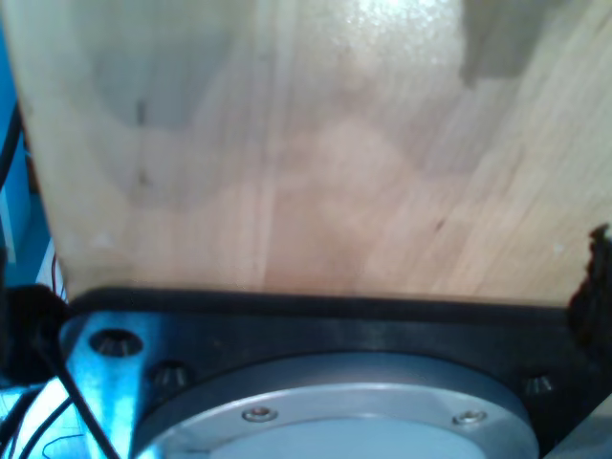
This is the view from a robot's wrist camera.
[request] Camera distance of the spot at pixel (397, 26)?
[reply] 0.088 m
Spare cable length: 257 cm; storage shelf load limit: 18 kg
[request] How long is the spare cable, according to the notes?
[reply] 257 cm
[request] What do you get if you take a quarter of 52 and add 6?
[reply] A quarter of 52 is 13, and adding 6 makes 19.
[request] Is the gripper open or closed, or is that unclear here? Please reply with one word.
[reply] Unclear
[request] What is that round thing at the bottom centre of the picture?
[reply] It is a silvery metal ring with screws set into it.
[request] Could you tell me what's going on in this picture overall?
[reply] A pale wooden surface with soft shadows and a bright reflection fills most of the view. Along the bottom is a dark plate with a round silvery metal part on it. Dark cables and bluish light show at the left edge.
